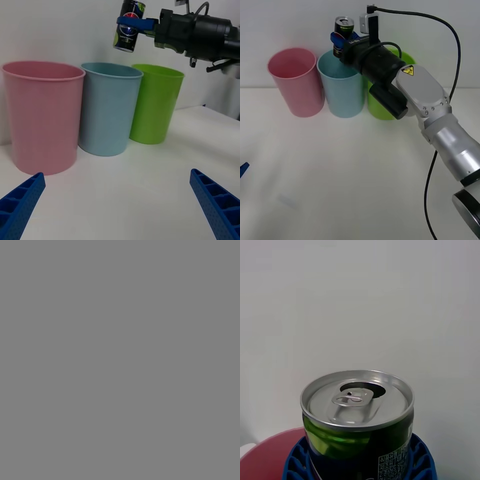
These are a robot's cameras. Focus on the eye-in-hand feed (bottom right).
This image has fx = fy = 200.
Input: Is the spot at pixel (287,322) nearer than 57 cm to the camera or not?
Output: yes
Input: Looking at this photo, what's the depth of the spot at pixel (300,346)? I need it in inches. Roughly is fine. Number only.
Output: 14
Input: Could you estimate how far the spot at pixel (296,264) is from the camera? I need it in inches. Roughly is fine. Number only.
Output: 11
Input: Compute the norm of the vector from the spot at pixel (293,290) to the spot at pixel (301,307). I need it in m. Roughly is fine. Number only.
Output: 0.03
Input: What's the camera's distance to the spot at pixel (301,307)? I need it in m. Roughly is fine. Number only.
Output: 0.31
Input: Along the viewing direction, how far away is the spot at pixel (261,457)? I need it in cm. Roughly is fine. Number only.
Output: 32
